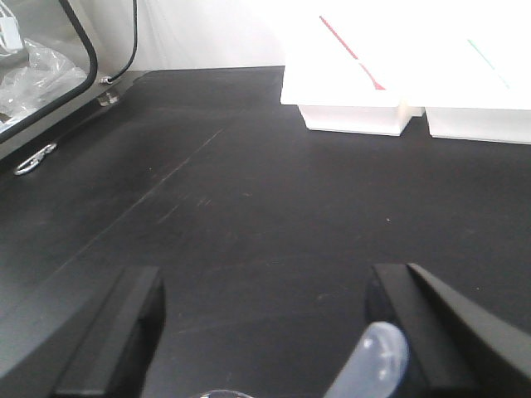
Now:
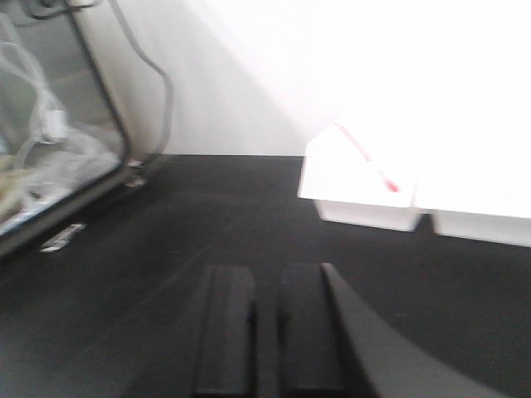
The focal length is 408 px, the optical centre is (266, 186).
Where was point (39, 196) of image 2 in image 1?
[5, 116]
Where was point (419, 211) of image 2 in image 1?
[411, 111]
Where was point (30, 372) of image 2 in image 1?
[3, 291]
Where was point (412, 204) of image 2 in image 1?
[402, 102]
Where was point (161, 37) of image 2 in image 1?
out of view
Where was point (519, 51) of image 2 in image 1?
out of view
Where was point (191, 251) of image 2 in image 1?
[169, 167]
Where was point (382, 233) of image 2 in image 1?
[371, 138]
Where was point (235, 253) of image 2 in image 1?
[215, 166]
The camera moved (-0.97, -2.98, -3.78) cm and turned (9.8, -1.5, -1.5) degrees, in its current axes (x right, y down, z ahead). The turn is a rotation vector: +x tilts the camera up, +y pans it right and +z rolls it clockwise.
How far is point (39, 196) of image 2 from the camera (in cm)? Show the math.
Match in image 1: (5, 116)
Lens distortion: small
Corrected for the turn = (5, 116) rotated by (-9.8, 1.5, 1.5) degrees = (25, 181)
Disparity in y = 181 - 196 = -15 px
Pixels from centre = 181 - 186 = -5 px
Depth = (focal length × move down - pixels from centre × move ahead) / disparity = (408 × (-2.98) - (-5) × (-3.78)) / (-15) = (-1215.84 - 18.9) / (-15) = -1234.74 / (-15) = 82.3 cm
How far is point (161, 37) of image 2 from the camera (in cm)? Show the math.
Match in image 1: out of view, so can't triangulate
Depth ≈ 90.6 cm
